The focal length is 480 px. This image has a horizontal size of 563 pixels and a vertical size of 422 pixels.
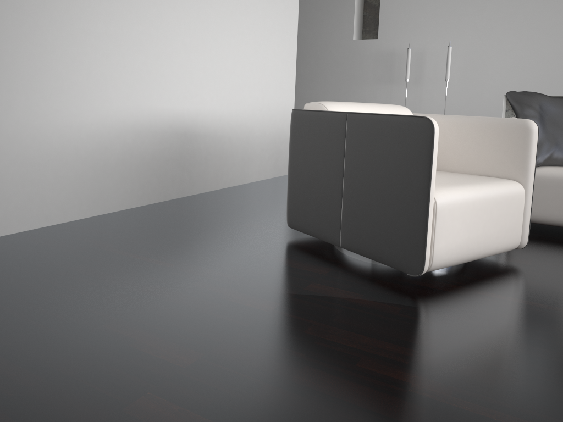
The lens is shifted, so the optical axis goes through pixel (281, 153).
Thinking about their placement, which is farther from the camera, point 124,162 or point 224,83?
point 224,83

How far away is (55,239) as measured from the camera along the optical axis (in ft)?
7.50

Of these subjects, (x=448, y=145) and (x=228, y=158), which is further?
(x=228, y=158)

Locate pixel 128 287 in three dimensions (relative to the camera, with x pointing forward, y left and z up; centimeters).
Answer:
(175, 55, -49)

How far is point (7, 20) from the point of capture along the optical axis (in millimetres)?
2245

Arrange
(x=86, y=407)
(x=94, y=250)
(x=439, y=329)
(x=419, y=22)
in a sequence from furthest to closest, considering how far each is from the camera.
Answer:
(x=419, y=22)
(x=94, y=250)
(x=439, y=329)
(x=86, y=407)

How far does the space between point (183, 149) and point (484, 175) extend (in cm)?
196

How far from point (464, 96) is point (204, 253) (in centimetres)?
398

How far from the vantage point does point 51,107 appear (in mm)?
2477

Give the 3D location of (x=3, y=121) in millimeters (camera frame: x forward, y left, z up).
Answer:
(2271, 1304, 147)

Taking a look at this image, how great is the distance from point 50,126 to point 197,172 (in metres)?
1.23

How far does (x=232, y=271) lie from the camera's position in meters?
1.96

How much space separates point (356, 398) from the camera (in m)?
1.14

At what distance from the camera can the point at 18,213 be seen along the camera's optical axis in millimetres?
2373

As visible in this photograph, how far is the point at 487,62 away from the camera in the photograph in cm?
510

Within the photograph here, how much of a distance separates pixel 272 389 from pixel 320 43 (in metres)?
5.28

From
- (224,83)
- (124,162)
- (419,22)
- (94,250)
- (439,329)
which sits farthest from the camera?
(419,22)

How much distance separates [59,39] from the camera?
8.14 feet

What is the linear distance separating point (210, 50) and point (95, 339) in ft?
8.25

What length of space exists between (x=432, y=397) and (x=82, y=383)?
2.74ft

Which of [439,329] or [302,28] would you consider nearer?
[439,329]

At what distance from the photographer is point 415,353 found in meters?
1.36

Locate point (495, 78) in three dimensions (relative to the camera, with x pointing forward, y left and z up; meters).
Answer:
(5.07, -2.24, 0.78)
